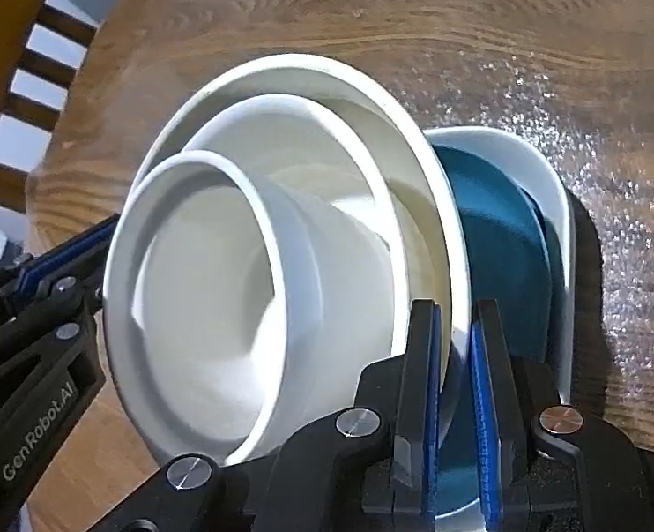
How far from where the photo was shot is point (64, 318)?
147 millimetres

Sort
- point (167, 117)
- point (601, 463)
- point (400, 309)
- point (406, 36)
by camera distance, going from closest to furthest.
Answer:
point (601, 463) → point (400, 309) → point (406, 36) → point (167, 117)

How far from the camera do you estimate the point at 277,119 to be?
15.0 centimetres

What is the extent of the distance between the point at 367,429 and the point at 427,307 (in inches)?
1.51

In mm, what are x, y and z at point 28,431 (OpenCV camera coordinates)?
(-69, 39, 107)

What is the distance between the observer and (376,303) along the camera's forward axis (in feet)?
0.434

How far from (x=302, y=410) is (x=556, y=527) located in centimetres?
6.6

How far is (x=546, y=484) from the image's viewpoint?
0.231 feet

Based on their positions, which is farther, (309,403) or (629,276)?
(629,276)

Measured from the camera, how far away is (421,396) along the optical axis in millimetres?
89

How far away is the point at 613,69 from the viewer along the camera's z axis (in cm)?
19.1

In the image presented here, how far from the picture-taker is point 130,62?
41.1 centimetres

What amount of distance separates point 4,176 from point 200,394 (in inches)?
15.82

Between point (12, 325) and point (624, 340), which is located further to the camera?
point (624, 340)

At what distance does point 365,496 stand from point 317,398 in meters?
0.049

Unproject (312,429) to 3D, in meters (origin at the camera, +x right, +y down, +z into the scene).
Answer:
(-0.003, 0.026, 0.083)

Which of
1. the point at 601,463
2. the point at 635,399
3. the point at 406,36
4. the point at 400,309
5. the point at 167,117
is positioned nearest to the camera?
the point at 601,463

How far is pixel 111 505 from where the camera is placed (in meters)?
0.286

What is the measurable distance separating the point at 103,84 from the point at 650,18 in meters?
0.417

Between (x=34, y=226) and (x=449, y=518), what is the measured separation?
1.332 feet

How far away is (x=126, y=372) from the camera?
0.527 feet

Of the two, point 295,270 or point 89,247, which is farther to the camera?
point 89,247

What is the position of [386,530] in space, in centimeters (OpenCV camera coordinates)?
(0.7, 3.9, 7.3)
